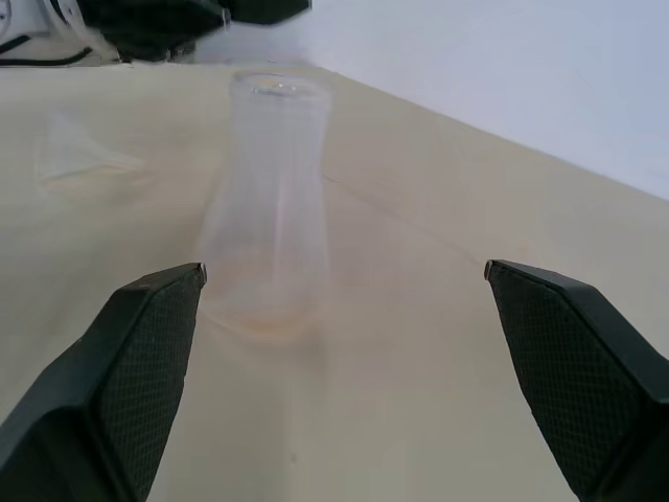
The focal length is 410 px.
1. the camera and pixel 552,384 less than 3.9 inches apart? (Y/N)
Y
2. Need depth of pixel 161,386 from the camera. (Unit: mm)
75 millimetres
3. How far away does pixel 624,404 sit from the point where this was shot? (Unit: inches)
2.3 inches
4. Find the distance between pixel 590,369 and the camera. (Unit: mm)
65 millimetres
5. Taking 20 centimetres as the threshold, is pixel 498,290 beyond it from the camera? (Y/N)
N
